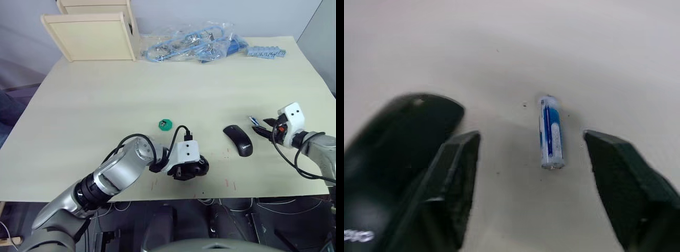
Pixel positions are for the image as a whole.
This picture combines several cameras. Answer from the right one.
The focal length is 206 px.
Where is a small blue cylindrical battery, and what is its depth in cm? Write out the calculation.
Position in the image: (550, 131)
Endpoints: (539, 132), (561, 131)
Apparent size = √((561 − 539)² + (132 − 131)²) = 22 px
Real size ≈ 1.3 cm
Depth = focal length × real size / apparent size = 206 × 1.3 / 22 = 12.2 cm
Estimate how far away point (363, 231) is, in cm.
8.6
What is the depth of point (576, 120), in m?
0.138
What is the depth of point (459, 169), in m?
0.067
